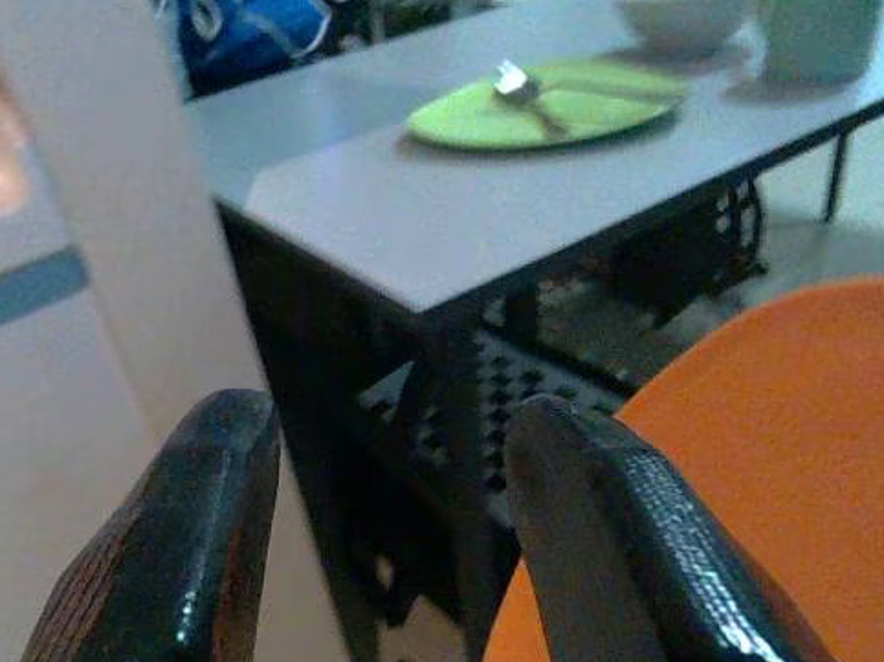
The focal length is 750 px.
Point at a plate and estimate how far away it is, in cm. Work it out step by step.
Pixel: (470, 120)
Opposite edges: (410, 131), (680, 80)
Size in the image = sqrt((680 - 410)^2 + (131 - 80)^2) = 275 px
Actual size ≈ 23.9 cm
Distance = focal length * actual size / size in the image = 750 * 23.9 / 275 = 65.2 cm
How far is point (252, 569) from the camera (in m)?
0.080
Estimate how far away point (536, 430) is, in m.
0.092
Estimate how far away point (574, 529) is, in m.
0.079
